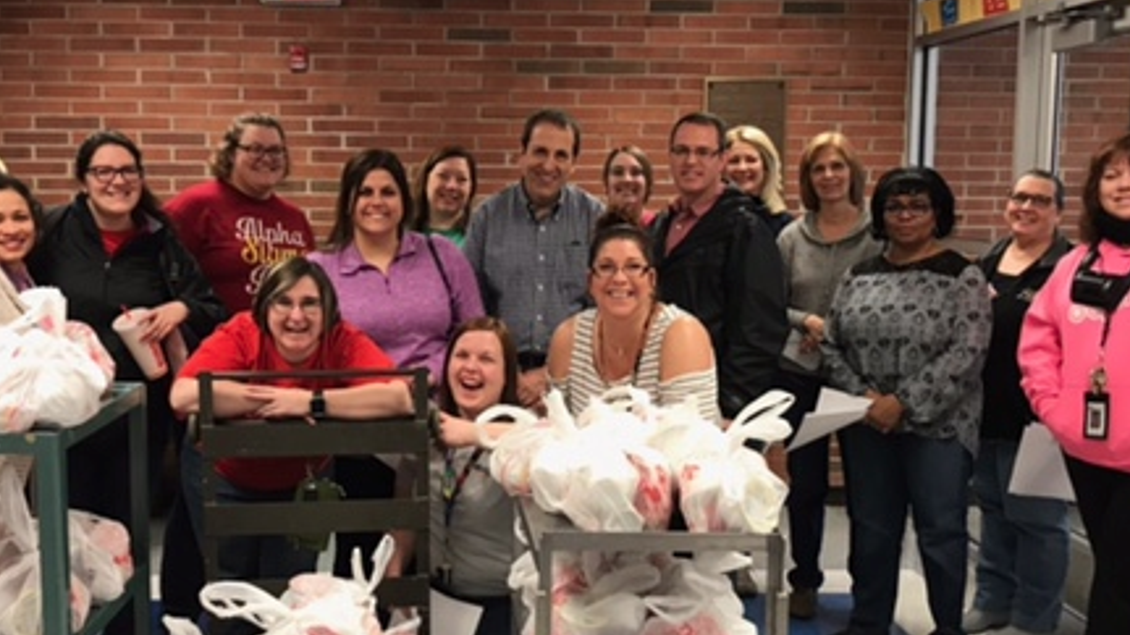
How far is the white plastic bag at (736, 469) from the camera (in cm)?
240.8
